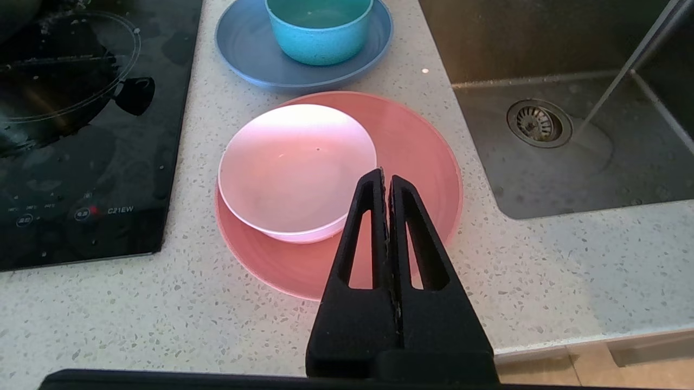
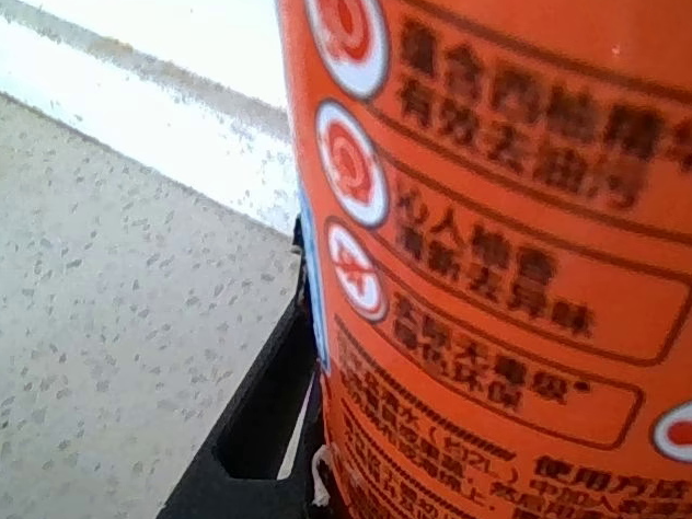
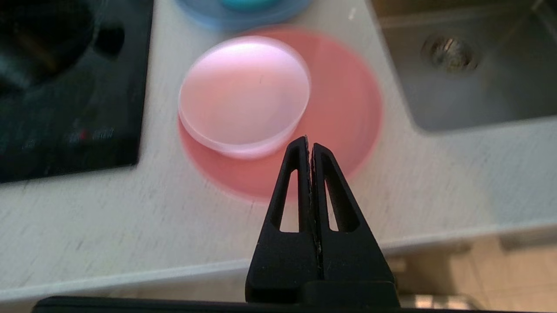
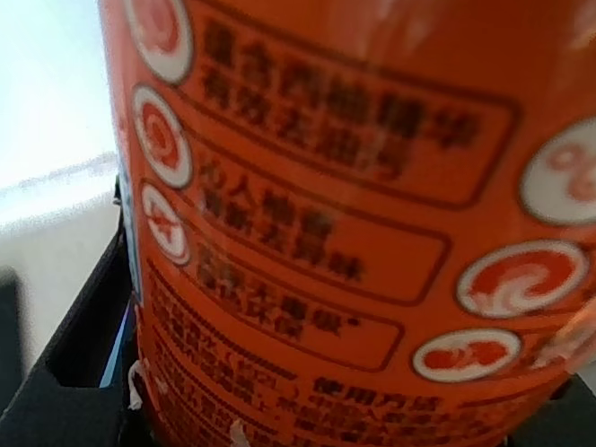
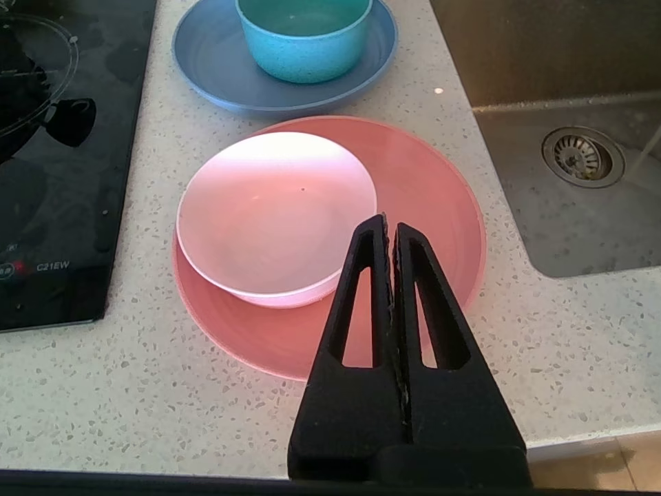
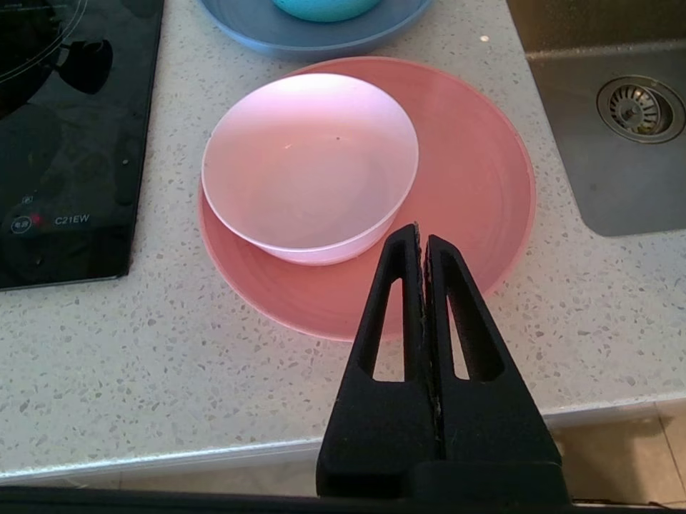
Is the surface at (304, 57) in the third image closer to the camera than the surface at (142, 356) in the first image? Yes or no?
No.
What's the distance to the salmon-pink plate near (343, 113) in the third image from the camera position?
29.5 cm.
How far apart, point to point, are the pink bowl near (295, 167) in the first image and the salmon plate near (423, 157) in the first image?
11.8 cm.
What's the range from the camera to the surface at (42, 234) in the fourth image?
59.6 cm.
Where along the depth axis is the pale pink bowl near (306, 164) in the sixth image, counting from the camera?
31.6 cm.
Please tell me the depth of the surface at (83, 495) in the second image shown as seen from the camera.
20.1 cm.
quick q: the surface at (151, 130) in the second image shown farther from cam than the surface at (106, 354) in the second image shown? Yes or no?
Yes.
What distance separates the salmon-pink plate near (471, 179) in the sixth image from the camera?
29.5 cm.
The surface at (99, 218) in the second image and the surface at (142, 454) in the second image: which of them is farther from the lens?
The surface at (99, 218) in the second image.
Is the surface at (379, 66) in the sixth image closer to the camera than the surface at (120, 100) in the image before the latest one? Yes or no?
Yes.
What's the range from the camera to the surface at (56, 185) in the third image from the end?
56.5 cm.
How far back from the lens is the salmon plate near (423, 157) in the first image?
32.1 cm.
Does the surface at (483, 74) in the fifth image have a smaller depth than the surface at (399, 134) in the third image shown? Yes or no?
No.
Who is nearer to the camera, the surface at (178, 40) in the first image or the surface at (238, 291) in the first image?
The surface at (238, 291) in the first image.
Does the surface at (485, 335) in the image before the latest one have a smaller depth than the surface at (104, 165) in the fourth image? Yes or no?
Yes.
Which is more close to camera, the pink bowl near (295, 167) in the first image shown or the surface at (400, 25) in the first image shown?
The pink bowl near (295, 167) in the first image shown.
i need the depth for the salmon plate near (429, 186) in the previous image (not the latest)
32.7 cm.
